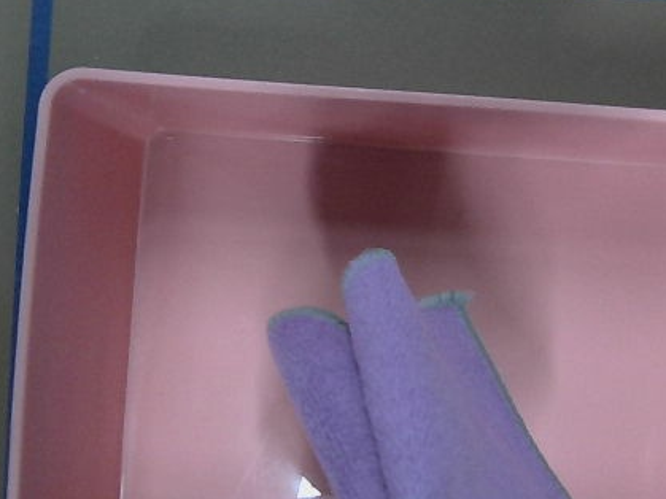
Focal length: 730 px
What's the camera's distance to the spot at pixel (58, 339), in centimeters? 28.2 cm.
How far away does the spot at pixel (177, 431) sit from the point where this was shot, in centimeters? 36.2 cm.
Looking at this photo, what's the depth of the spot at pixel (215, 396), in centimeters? 36.1 cm.
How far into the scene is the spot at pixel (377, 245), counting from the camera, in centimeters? 35.5 cm.
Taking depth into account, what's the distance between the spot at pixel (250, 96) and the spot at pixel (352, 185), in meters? 0.100 m.
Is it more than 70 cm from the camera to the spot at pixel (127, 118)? No.
